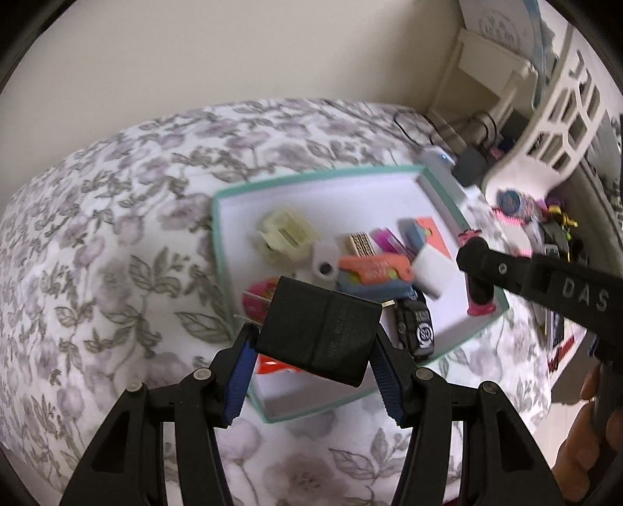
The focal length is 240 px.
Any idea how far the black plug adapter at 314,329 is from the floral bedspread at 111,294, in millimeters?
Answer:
About 247 millimeters apart.
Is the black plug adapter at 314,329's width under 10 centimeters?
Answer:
Yes
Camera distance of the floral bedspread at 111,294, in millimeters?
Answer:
I'd say 201 millimeters.
